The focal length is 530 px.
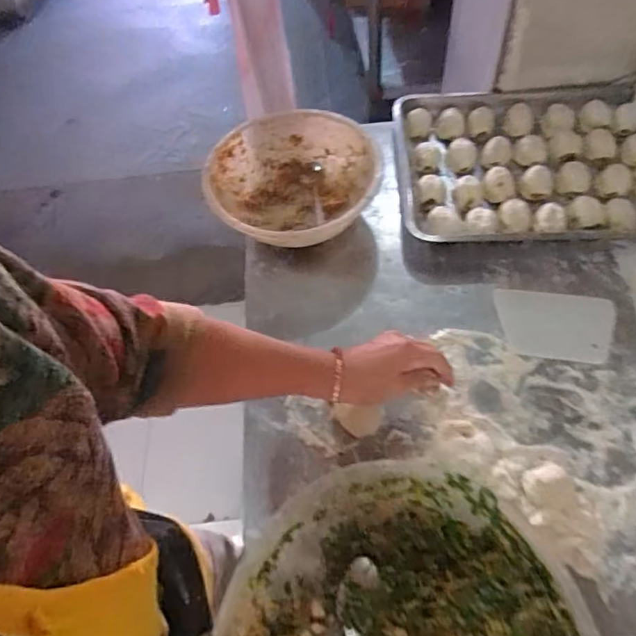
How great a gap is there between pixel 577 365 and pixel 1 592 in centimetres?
61.1

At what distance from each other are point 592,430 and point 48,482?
0.565 metres

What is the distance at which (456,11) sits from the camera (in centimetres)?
143.1

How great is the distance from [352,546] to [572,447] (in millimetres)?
266

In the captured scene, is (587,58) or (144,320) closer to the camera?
(144,320)

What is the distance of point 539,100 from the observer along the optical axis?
87.0 centimetres

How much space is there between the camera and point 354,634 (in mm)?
538

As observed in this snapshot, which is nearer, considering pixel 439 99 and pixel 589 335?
pixel 589 335

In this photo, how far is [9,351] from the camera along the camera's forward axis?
236 millimetres

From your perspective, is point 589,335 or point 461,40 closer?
point 589,335

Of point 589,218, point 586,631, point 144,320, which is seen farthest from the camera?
point 589,218

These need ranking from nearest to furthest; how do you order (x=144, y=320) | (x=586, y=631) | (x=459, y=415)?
(x=144, y=320), (x=586, y=631), (x=459, y=415)

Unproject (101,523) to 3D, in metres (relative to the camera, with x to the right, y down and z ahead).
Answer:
(-0.113, 0.103, 0.304)

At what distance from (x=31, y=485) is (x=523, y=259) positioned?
2.183 feet

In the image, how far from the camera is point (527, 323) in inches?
26.97

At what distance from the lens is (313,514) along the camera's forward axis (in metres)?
0.568

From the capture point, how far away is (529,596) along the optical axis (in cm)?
48.5

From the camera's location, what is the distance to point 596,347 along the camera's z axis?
658 millimetres

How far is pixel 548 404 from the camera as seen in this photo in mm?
637

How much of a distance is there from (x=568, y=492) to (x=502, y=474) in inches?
2.63

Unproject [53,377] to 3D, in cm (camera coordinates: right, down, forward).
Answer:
(-12.2, 2.4, 25.7)

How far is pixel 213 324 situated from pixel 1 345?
25.1 centimetres

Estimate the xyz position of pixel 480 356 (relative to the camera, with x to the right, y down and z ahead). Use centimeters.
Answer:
(20.7, 4.1, 67.4)
